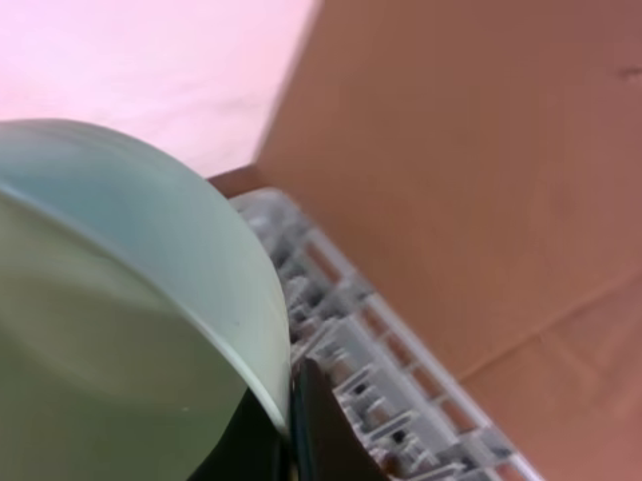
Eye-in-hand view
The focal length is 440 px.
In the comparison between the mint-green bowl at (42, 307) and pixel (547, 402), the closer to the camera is the mint-green bowl at (42, 307).
